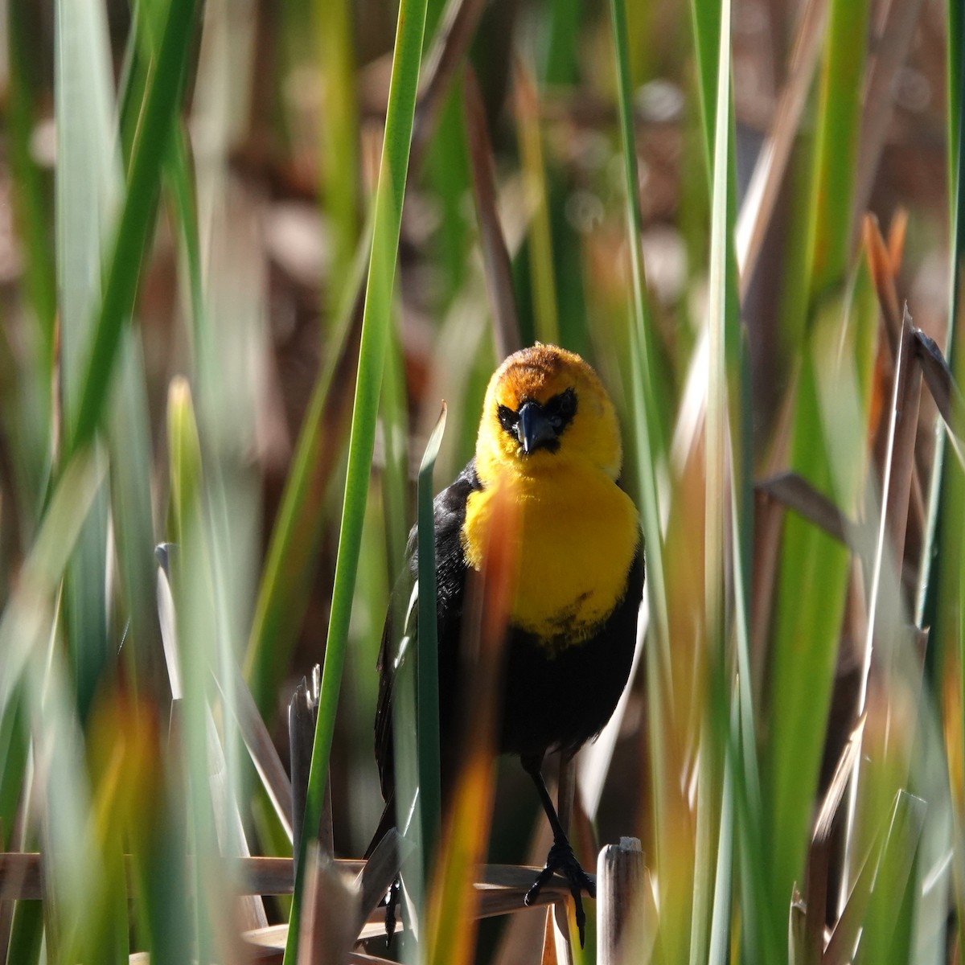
From the viewpoint of this photo, the spot at (597, 671) is 56 centimetres away.
The distance from the camera to the spot at (736, 744) is 42 centimetres.
Along the camera's viewing axis, the bird is 54 centimetres out.
